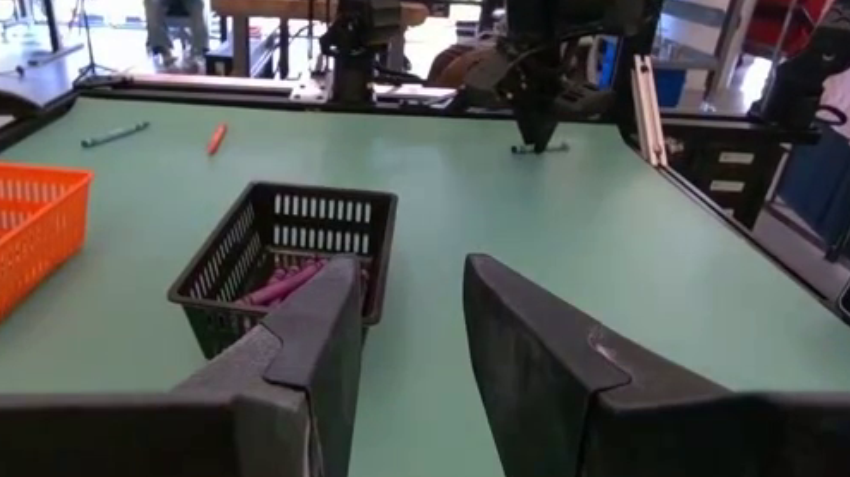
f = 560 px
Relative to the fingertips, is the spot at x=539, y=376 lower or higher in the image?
lower
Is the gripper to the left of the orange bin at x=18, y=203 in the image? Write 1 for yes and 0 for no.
0
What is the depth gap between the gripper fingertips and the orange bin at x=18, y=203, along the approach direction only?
approximately 302 mm
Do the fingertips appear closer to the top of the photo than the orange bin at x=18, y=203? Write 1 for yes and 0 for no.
0
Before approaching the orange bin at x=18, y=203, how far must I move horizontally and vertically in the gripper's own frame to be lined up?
left: 278 mm and down: 105 mm
